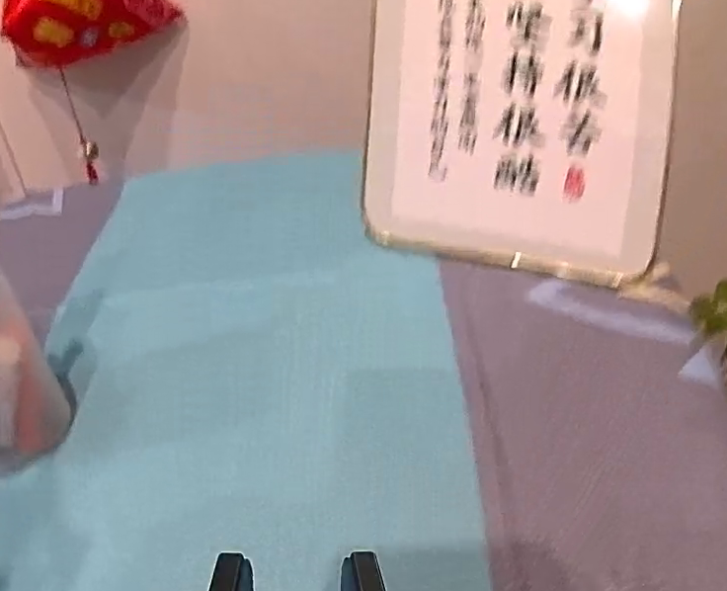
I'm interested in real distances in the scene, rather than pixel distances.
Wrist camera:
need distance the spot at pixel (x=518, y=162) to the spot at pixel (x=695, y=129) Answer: 47.5 cm.
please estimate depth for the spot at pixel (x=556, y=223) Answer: 36.5 cm.
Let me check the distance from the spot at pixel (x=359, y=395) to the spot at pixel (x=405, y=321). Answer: 6.0 cm.
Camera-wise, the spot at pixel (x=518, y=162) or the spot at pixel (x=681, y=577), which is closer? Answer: The spot at pixel (x=681, y=577).
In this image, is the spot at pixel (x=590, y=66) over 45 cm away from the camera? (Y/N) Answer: N.
